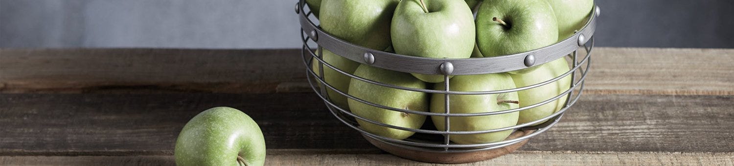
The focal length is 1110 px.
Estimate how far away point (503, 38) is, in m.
0.923
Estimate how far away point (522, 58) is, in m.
0.909
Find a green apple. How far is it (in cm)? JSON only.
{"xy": [477, 107], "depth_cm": 95.0}
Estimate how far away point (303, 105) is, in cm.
115.9
